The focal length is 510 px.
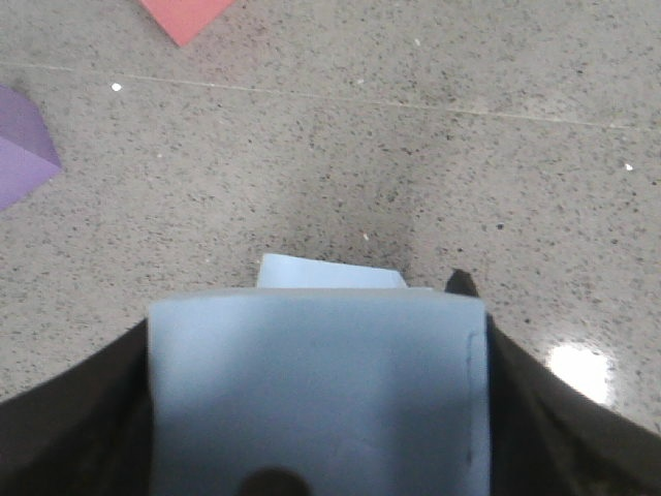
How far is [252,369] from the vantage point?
86 millimetres

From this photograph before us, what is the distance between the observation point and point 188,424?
8.6 centimetres

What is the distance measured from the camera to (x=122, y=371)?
3.21 inches

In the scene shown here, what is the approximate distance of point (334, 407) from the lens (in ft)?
0.280

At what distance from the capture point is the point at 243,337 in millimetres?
86

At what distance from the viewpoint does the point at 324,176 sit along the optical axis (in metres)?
0.288

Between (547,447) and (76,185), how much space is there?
0.323m

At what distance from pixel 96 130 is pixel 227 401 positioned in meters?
0.300

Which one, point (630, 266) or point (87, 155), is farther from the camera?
point (87, 155)

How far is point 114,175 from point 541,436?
0.305 meters

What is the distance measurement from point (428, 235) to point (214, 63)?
7.09 inches

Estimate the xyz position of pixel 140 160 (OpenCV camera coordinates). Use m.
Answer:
(-0.120, -0.041, 0.321)

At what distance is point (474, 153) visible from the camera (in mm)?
272

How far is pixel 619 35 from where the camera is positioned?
0.898ft

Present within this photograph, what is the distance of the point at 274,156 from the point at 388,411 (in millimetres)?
230

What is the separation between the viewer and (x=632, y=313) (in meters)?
0.233

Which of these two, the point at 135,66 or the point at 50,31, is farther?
the point at 50,31

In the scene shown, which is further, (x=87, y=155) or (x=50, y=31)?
(x=50, y=31)

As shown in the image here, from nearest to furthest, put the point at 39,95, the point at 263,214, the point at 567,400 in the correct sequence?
1. the point at 567,400
2. the point at 263,214
3. the point at 39,95

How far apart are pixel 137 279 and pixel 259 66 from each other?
15.0 cm

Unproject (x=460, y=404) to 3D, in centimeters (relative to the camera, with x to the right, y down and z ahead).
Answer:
(2.2, 3.1, 8.8)

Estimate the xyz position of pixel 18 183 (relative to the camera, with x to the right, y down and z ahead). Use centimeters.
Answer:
(-19.7, -2.6, 32.1)

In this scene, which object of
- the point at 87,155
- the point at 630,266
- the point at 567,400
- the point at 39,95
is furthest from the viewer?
the point at 39,95
